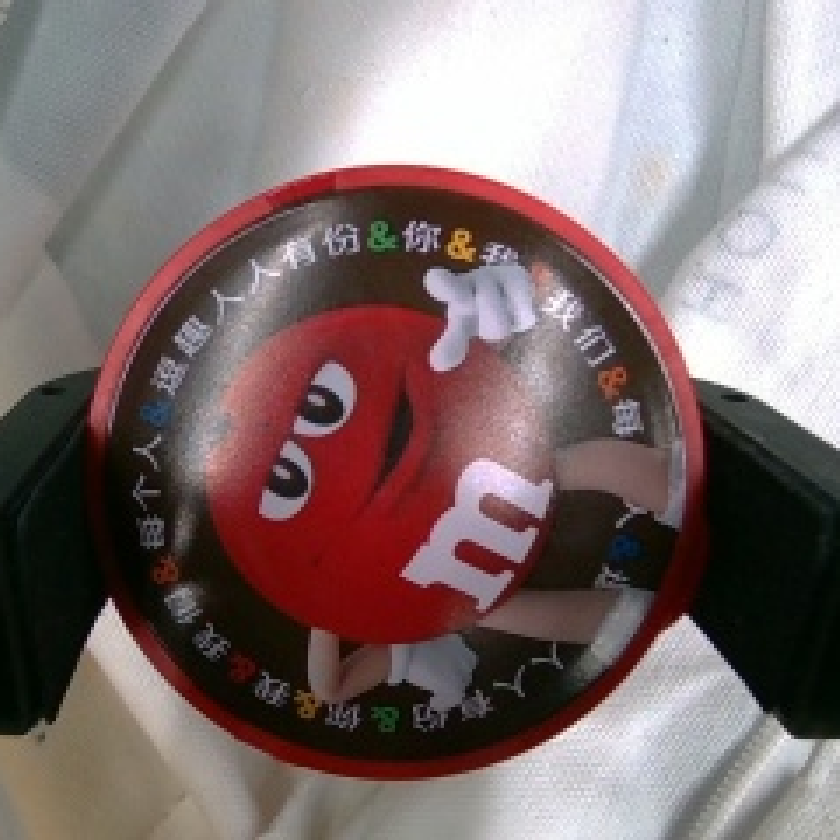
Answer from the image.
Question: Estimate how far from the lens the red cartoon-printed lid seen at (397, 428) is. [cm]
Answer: Looks like 7.0 centimeters.

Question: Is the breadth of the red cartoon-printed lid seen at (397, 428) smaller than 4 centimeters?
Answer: No

